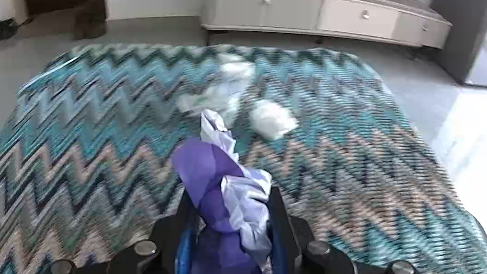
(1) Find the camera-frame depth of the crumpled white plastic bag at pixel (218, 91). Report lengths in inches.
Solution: Estimated at 13.1 in.
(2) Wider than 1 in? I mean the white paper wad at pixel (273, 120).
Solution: yes
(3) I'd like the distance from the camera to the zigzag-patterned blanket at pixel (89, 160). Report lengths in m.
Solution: Roughly 0.275 m from the viewpoint.
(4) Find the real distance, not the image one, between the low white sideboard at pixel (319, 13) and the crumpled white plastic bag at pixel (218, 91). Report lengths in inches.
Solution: That's roughly 53.7 in.
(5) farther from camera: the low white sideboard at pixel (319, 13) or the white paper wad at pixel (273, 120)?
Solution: That would be the low white sideboard.
